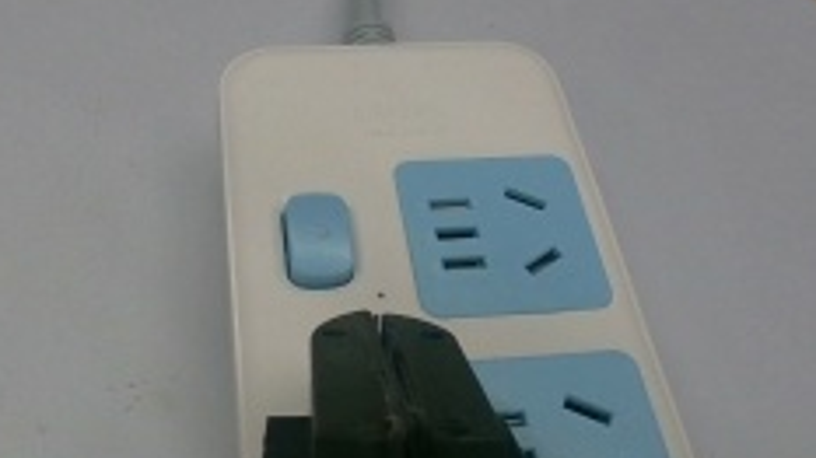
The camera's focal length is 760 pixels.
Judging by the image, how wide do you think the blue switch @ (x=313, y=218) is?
11 millimeters
